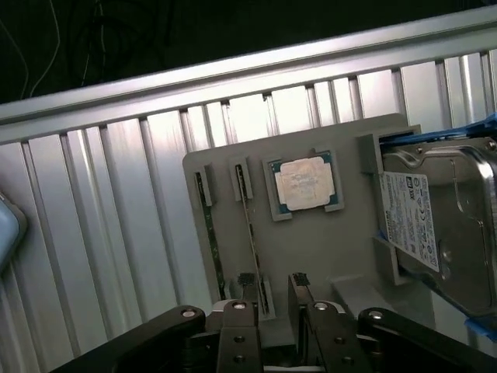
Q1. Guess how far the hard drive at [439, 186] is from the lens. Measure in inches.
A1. 6.7

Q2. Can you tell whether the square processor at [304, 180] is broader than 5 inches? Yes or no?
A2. no

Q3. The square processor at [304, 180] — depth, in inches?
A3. 10.3

